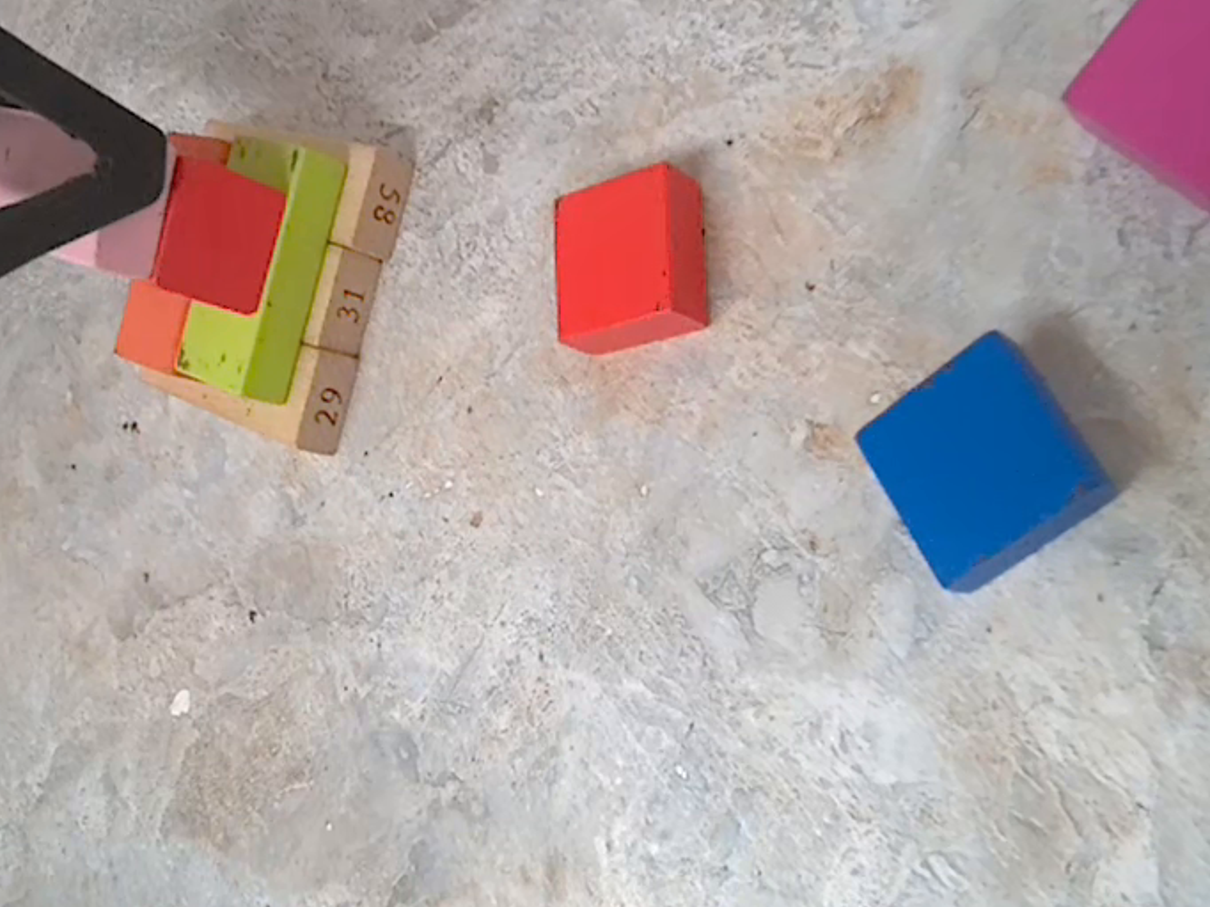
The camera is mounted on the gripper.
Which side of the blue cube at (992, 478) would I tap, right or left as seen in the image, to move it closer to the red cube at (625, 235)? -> Right.
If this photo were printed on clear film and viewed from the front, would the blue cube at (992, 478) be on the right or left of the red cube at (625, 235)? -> Right.
